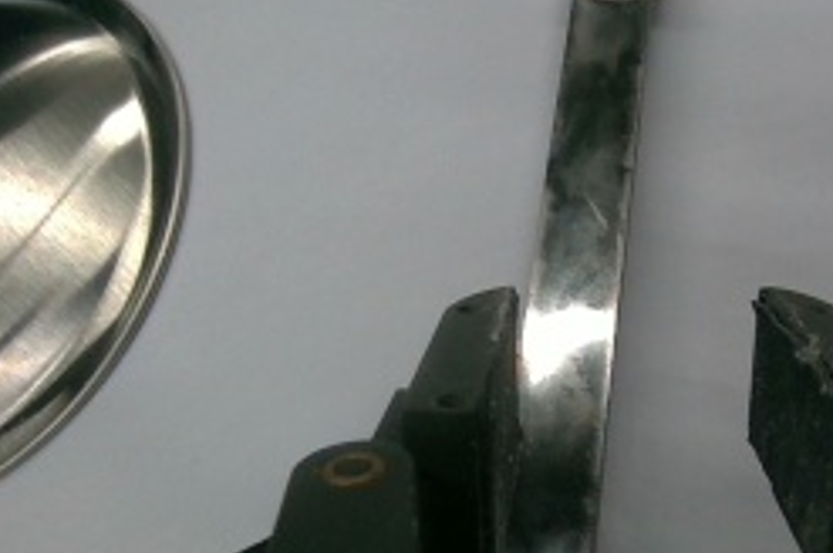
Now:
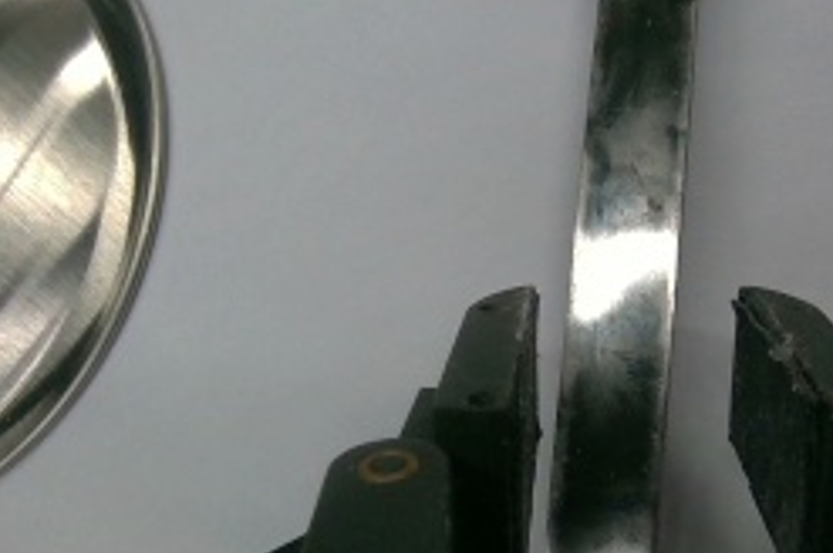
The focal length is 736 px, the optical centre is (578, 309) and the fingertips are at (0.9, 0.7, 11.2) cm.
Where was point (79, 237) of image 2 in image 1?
[104, 260]
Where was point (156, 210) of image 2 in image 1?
[173, 238]
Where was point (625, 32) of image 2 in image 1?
[583, 89]
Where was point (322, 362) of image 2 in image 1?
[310, 371]
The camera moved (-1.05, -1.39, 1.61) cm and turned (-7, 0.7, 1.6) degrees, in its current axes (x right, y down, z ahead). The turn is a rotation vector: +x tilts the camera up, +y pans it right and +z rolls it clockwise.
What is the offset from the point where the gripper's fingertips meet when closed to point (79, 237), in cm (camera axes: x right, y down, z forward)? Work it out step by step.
Same point in image 1: (104, 260)
Lens distortion: small
Corrected for the turn = (104, 260) rotated by (7, -0.7, -1.6) degrees = (82, 182)
Shift in y = 182 - 237 = -55 px
Pixels from centre = 182 - 309 = -127 px
Depth = (focal length * move down - pixels from centre * move ahead) / shift = (736 * (-1.39) - (-127) * 1.61) / (-55) = (-1023.04 - (-204.47)) / (-55) = -818.57 / (-55) = 14.9 cm
Right of the camera = (x - centre x) * depth / focal length = (79 - 578) * 14.9 / 736 = -10.1 cm
Down from the camera = (y - centre y) * depth / focal length = (237 - 309) * 14.9 / 736 = -1.5 cm
From the fingertips = (right, down, depth) - fingertips = (-10.1, -1.5, 14.9) - (0.9, 0.7, 11.2) = (-11.0, -2.2, 3.7) cm
Between the fingers? no
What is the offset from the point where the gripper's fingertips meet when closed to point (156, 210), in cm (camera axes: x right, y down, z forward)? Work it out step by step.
Same point in image 1: (173, 238)
Lens distortion: small
Corrected for the turn = (173, 238) rotated by (7, -0.7, -1.6) degrees = (150, 157)
Shift in y = 157 - 210 = -53 px
Pixels from centre = 157 - 309 = -152 px
Depth = (focal length * move down - pixels from centre * move ahead) / shift = (736 * (-1.39) - (-152) * 1.61) / (-53) = (-1023.04 - (-244.72)) / (-53) = -778.32 / (-53) = 14.7 cm
Right of the camera = (x - centre x) * depth / focal length = (156 - 578) * 14.7 / 736 = -8.4 cm
Down from the camera = (y - centre y) * depth / focal length = (210 - 309) * 14.7 / 736 = -2.0 cm
From the fingertips = (right, down, depth) - fingertips = (-8.4, -2.0, 14.7) - (0.9, 0.7, 11.2) = (-9.3, -2.7, 3.5) cm
Between the fingers? no
